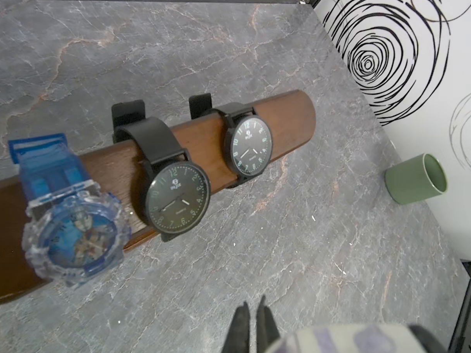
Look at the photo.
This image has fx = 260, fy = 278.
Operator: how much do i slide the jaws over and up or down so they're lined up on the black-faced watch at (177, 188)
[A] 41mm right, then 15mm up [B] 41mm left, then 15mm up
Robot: B
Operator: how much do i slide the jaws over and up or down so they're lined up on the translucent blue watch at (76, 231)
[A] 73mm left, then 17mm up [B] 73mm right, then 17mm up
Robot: A
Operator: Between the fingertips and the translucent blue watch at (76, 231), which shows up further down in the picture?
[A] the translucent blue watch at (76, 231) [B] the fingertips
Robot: B
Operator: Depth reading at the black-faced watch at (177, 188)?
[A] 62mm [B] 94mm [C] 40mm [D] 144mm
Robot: D
